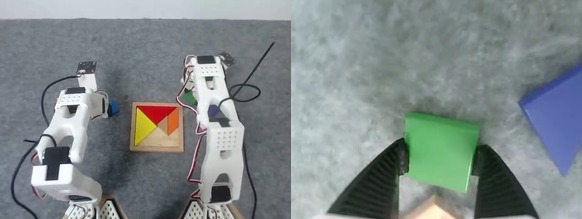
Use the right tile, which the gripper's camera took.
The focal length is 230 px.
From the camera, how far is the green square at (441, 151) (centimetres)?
11.3 cm or so.
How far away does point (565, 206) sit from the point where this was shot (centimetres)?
Maybe 13.3 cm.
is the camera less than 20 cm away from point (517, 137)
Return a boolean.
true
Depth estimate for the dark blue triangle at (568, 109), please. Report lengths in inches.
4.0 in.
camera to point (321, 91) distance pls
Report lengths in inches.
Somewhere near 5.0 in.
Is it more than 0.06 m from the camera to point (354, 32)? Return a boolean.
true
